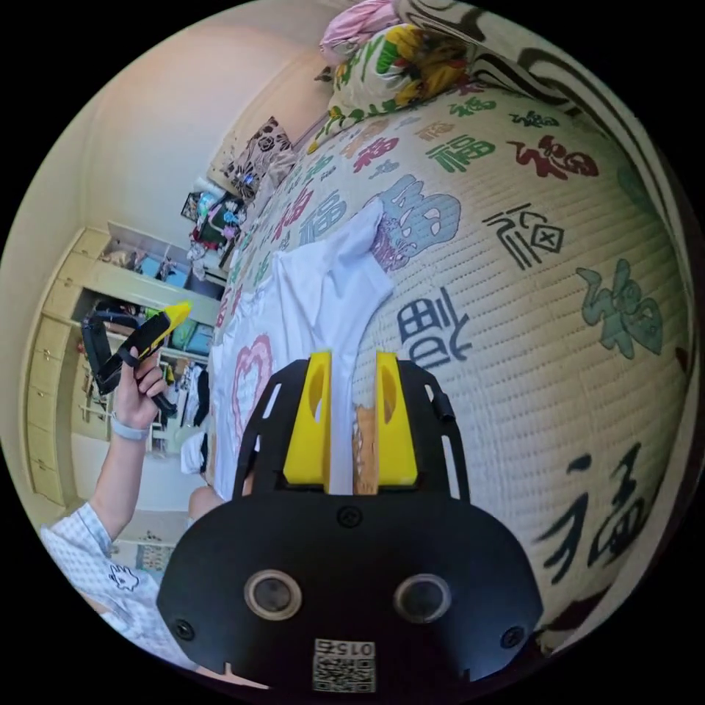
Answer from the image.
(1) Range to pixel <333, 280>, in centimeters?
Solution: Maybe 26.7 centimeters.
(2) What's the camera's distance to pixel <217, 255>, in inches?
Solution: Depth: 66.7 inches.
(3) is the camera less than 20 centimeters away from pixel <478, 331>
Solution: Yes.
